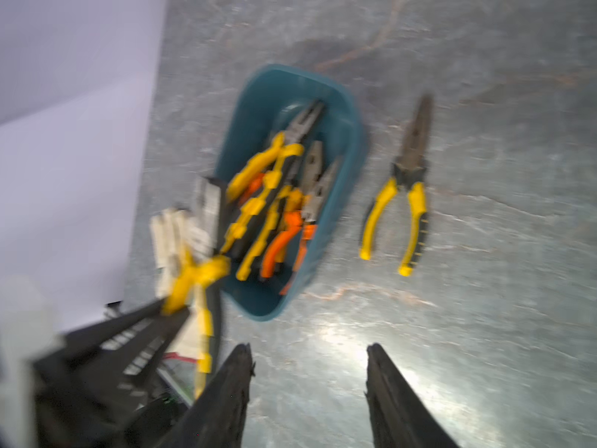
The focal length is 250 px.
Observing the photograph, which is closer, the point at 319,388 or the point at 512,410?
the point at 512,410

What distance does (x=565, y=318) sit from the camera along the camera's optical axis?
18.8 cm

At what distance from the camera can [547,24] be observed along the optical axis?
194mm

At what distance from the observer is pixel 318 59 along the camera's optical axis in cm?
31.0

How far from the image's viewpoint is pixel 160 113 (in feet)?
1.696

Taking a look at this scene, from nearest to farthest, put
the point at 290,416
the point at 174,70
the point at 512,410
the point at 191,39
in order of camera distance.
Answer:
the point at 512,410
the point at 290,416
the point at 191,39
the point at 174,70

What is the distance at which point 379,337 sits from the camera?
266 millimetres

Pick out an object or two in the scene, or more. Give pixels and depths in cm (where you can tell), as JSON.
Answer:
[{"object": "bench", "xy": [526, 272], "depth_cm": 20.1}, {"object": "storage box", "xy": [346, 132]}]

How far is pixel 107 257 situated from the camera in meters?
0.596

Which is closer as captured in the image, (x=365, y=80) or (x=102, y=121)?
(x=365, y=80)

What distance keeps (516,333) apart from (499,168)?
12.9 centimetres

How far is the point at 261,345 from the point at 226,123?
1.043ft

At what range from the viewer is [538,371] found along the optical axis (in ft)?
0.646

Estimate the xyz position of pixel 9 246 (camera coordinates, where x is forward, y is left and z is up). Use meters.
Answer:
(0.481, 0.535, -0.038)

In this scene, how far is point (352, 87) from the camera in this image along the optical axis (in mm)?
285

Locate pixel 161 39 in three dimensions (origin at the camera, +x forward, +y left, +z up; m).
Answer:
(0.524, 0.288, 0.361)

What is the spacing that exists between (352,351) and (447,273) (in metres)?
0.129
